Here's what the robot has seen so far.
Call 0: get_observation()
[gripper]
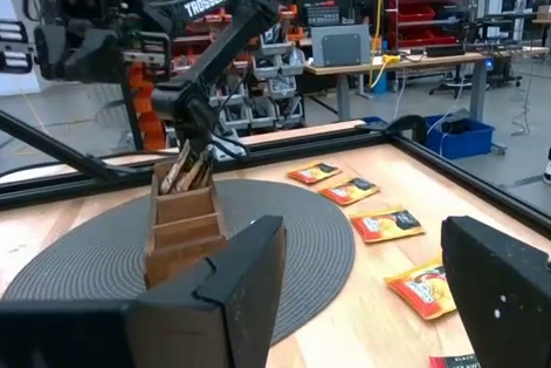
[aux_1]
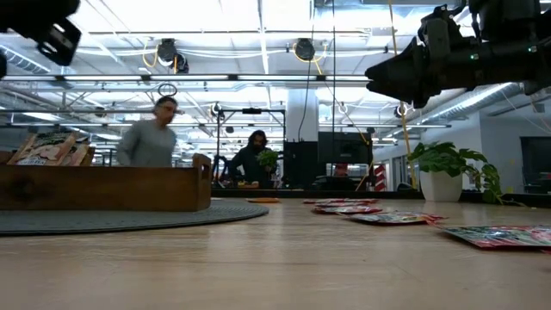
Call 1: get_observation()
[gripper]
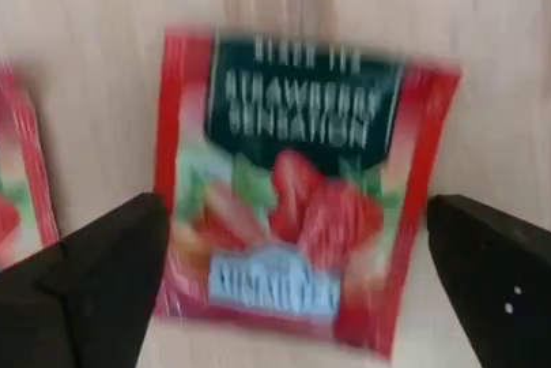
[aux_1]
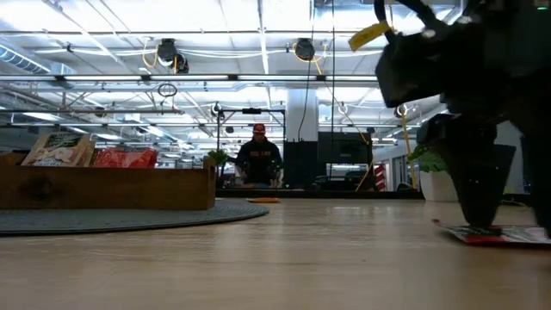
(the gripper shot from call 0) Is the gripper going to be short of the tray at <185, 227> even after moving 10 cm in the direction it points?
yes
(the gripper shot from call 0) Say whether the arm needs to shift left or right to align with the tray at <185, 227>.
left
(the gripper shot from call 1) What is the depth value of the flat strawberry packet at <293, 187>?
9.4 cm
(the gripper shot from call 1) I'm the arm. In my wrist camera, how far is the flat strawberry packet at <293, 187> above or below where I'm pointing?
up: 1.0 cm
